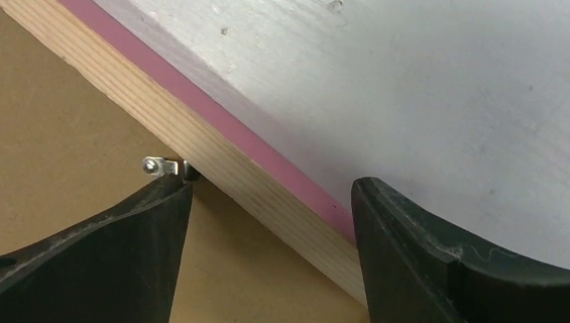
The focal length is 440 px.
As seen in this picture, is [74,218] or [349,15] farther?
[74,218]

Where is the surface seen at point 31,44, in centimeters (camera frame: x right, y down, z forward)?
(-9.0, -4.1, 15.1)

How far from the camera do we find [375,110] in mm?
145

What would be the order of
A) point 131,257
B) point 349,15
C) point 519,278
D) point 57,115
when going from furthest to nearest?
point 57,115 > point 349,15 > point 131,257 > point 519,278

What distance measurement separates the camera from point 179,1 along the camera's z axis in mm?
145

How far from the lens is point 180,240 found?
14.0cm

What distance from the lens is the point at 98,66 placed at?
13.8 centimetres

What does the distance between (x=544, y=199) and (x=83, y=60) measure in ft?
0.513

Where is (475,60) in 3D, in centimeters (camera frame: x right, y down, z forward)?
(5.9, -3.2, 13.5)

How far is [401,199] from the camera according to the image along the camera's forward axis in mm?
121

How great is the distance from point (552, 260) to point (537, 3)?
8.5 cm

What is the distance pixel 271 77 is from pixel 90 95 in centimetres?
6.5

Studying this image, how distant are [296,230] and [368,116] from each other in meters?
0.045

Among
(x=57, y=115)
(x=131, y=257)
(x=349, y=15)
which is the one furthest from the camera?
(x=57, y=115)

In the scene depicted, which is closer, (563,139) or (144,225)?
(144,225)

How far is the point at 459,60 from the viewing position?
0.136 metres

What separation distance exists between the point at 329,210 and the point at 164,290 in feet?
0.193

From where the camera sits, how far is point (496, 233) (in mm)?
150

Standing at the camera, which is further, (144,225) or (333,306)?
(333,306)

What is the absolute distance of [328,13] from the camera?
0.453ft

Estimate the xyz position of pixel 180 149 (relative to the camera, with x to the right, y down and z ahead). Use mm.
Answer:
(-35, -4, 144)

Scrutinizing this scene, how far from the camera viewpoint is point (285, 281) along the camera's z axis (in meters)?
0.165

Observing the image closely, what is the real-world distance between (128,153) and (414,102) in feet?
0.332
